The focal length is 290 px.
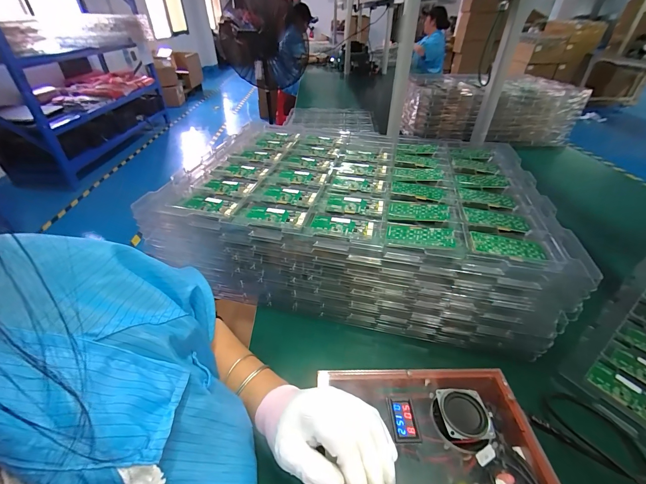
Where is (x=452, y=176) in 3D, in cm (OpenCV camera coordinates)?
(26.0, -13.1, 58.4)

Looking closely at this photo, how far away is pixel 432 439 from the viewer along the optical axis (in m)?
0.33

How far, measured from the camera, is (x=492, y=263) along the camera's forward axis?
1.236ft

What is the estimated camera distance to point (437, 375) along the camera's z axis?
36.9 cm

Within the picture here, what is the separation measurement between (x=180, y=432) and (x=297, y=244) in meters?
0.27

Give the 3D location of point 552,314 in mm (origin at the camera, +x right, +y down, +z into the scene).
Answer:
(308, 97, 391)

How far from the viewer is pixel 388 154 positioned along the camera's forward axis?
661mm

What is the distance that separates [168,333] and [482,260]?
36.6 cm

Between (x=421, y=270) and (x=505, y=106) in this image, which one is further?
(x=505, y=106)

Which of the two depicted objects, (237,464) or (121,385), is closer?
(121,385)

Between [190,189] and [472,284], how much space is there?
19.12 inches

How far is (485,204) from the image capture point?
1.594 feet

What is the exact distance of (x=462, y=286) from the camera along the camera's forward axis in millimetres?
402

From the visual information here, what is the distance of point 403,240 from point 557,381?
12.62 inches

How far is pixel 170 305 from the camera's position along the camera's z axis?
0.24m

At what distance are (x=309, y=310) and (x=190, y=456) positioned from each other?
0.33 metres

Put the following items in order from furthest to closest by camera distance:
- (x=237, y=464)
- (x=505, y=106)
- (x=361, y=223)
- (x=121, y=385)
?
1. (x=505, y=106)
2. (x=361, y=223)
3. (x=237, y=464)
4. (x=121, y=385)

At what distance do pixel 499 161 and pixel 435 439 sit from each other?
560 mm

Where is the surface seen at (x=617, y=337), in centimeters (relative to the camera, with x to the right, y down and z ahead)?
(49.5, 16.1, 49.1)

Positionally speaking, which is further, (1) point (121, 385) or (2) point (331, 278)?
(2) point (331, 278)

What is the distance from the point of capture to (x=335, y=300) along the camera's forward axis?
1.612ft

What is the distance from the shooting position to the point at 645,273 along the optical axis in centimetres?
59.4

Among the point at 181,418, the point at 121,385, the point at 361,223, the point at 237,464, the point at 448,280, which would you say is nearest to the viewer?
the point at 121,385
